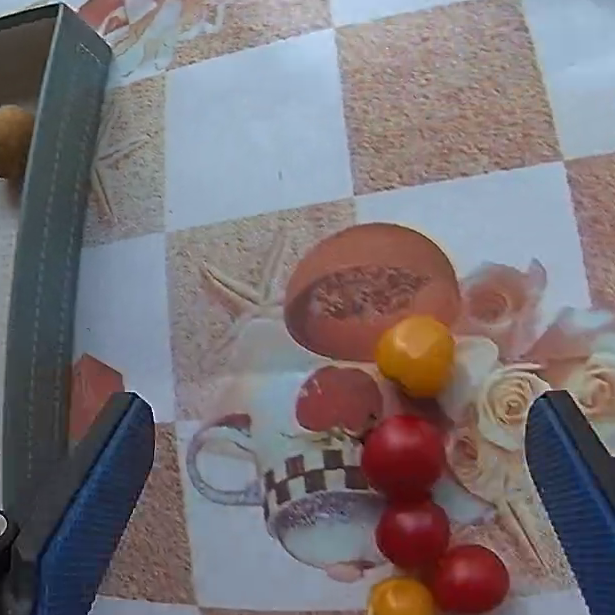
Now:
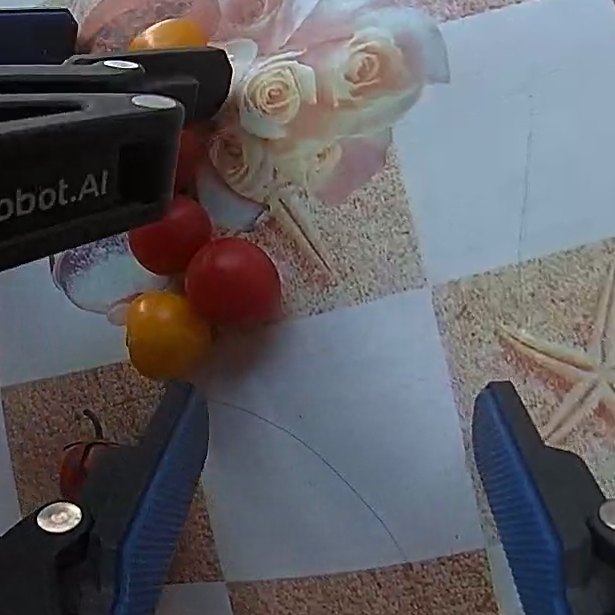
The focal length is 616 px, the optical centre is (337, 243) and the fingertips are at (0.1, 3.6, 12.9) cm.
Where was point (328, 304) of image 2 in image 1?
[536, 590]
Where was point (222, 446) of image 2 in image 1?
out of view
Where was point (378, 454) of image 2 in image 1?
out of view
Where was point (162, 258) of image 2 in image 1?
[406, 556]
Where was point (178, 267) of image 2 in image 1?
[419, 564]
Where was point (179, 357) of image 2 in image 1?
out of view
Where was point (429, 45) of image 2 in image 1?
out of view
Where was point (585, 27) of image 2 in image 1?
out of view
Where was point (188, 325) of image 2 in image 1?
[424, 613]
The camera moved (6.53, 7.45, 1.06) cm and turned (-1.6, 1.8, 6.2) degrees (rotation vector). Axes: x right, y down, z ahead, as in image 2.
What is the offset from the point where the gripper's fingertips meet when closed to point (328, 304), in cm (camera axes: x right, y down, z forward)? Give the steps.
Match in image 1: (536, 590)
Lens distortion: too large to triangulate
Depth: about 14.5 cm
Right of the camera = (x - centre x) * depth / focal length = (328 - 337) * 14.5 / 616 = -0.2 cm
Down from the camera = (y - centre y) * depth / focal length = (304 - 243) * 14.5 / 616 = 1.4 cm
From the fingertips = (right, down, depth) - fingertips = (-0.2, 1.4, 14.5) - (0.1, 3.6, 12.9) = (-0.3, -2.2, 1.6) cm
Would the fingertips close on that exact spot? no
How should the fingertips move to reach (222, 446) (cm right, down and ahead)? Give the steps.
Match in image 1: out of view, so can't triangulate
Depth: about 14.5 cm
Right of the camera: about -2.8 cm
Down from the camera: about 5.0 cm
From the fingertips = (right, down, depth) - fingertips = (-2.8, 5.0, 14.5) - (0.1, 3.6, 12.9) = (-2.9, 1.4, 1.6) cm
Would the fingertips close on that exact spot? maybe
